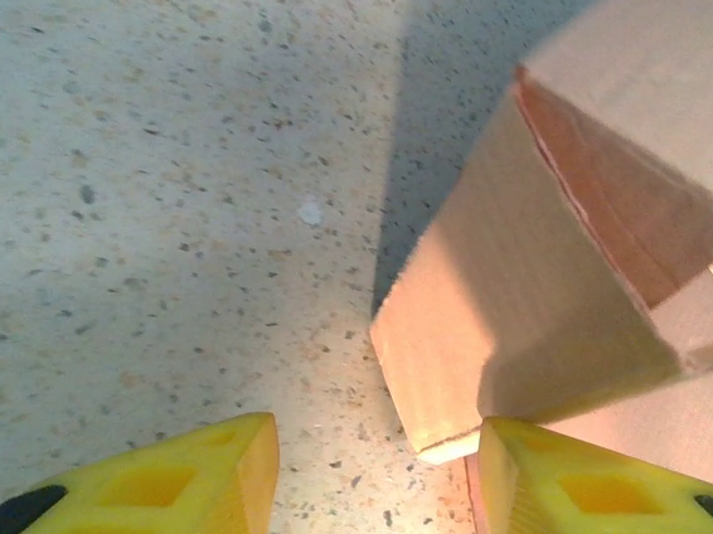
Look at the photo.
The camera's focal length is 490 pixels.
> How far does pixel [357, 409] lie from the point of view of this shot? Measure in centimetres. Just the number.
14.6
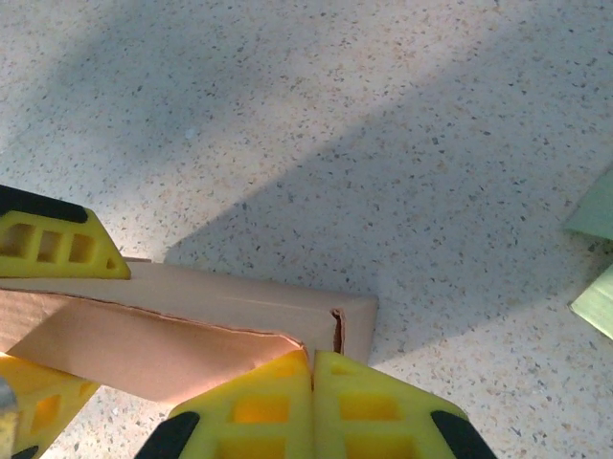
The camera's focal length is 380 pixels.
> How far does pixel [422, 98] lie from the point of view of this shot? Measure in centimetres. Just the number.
22.7
